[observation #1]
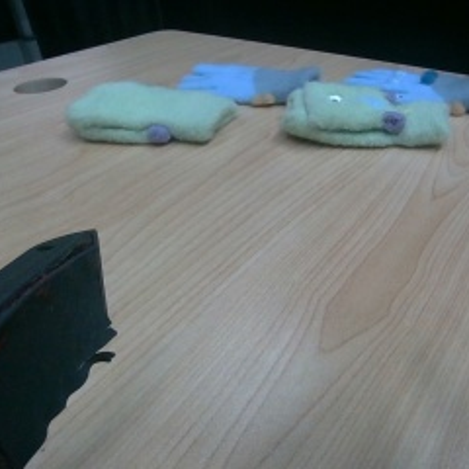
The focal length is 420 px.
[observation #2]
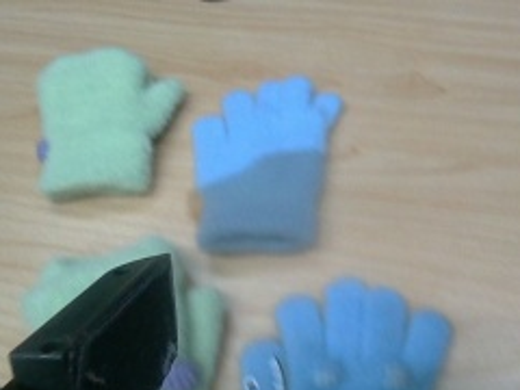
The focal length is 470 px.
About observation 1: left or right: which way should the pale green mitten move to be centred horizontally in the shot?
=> Right.
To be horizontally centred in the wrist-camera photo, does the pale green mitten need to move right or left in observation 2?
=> Right.
